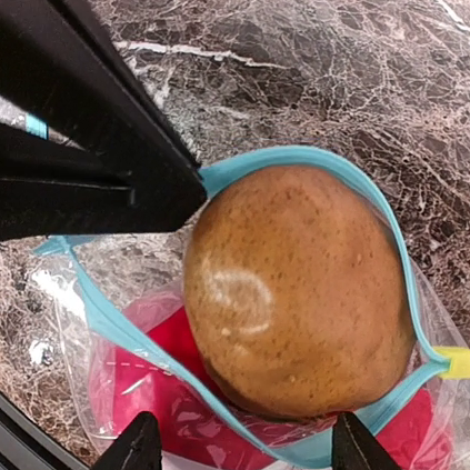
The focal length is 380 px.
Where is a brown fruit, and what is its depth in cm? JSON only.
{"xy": [296, 293], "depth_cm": 7.5}
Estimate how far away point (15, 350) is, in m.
0.182
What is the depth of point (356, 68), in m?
0.186
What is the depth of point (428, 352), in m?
0.088
